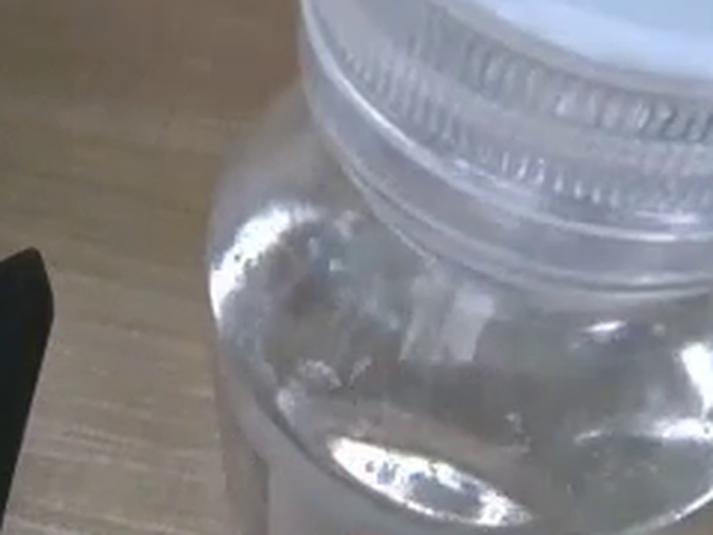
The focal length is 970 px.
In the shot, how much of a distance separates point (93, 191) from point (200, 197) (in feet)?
0.100

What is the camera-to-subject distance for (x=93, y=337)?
9.92 inches

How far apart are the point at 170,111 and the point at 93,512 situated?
12.6cm

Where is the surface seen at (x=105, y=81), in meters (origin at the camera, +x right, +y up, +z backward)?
(-0.077, 0.057, -0.300)

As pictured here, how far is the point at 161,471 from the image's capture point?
233 mm

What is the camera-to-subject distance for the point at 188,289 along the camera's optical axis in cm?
26.2

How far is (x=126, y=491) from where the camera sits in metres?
0.229

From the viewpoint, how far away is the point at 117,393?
0.243 metres

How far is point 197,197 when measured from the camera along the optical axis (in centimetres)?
27.9

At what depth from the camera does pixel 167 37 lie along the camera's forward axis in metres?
0.312

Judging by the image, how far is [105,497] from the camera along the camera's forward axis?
228 mm

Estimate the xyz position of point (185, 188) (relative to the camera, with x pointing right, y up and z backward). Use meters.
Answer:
(-0.049, 0.022, -0.280)
